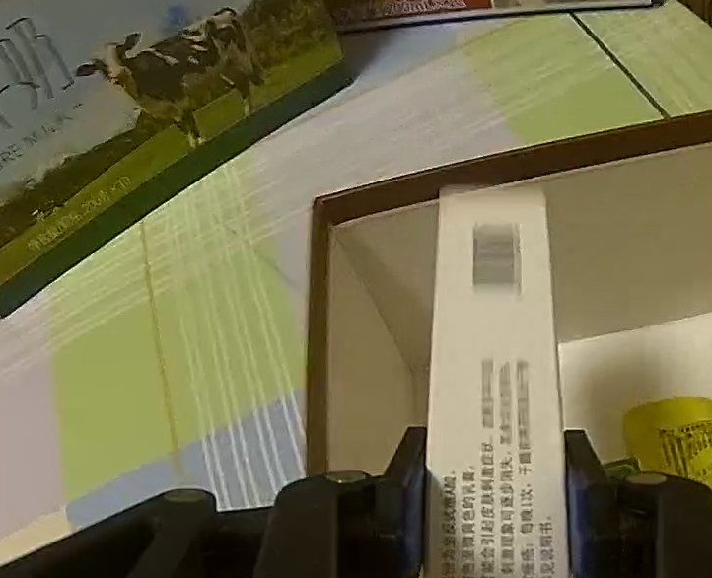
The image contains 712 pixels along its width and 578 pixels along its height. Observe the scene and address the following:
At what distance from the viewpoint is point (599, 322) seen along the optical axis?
0.965 ft

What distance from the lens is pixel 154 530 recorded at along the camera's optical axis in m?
0.091

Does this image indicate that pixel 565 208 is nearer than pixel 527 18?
Yes

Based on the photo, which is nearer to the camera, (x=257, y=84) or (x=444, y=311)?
(x=444, y=311)

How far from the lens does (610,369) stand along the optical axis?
0.294 m

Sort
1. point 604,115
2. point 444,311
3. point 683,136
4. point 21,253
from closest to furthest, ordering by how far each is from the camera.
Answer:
point 444,311 → point 683,136 → point 604,115 → point 21,253

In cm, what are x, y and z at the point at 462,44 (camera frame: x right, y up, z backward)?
(6.3, 15.4, -44.3)

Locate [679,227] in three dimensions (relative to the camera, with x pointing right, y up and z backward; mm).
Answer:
(114, 22, -244)

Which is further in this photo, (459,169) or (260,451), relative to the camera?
(260,451)

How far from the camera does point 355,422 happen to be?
0.736 feet

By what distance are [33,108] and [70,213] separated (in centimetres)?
7.4

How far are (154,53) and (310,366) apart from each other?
24.4 cm

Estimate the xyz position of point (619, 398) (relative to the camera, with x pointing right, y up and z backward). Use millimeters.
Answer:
(107, -46, -286)

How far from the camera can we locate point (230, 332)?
0.373 metres

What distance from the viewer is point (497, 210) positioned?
0.516 feet

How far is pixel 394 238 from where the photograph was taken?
24.9 centimetres

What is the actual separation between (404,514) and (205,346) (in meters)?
0.273

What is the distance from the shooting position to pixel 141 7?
0.352 m

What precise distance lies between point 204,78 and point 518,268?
11.82 inches

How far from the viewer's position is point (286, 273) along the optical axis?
15.06 inches

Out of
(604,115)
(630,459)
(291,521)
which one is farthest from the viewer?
(604,115)

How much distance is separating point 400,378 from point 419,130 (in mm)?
172

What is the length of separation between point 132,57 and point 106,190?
8.4 cm
